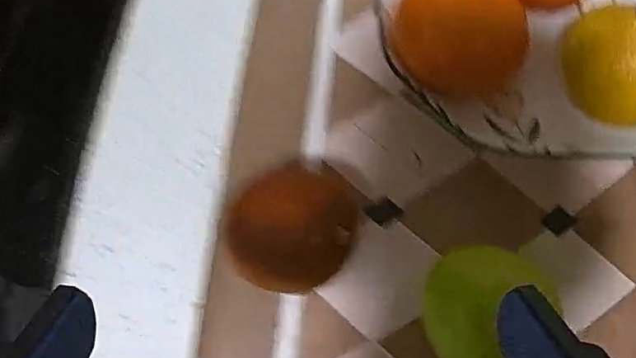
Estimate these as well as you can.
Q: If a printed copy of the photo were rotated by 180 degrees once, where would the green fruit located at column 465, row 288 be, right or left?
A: left
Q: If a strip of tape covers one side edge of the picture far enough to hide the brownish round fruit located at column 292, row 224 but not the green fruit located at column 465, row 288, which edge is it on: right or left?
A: left
